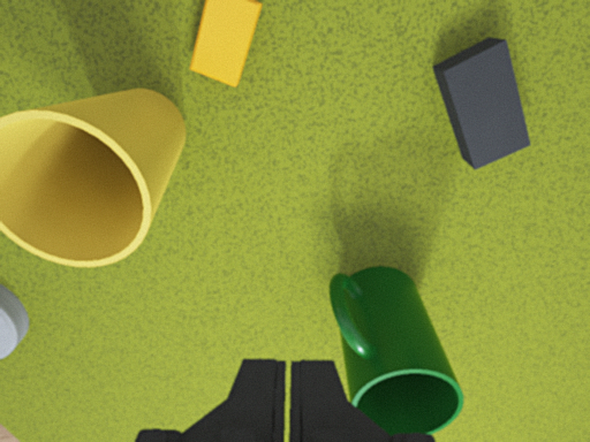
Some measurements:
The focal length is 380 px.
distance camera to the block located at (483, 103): 22.7 centimetres
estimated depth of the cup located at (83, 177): 21.9 centimetres
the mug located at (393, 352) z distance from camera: 23.5 centimetres
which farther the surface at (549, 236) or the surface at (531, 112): the surface at (549, 236)
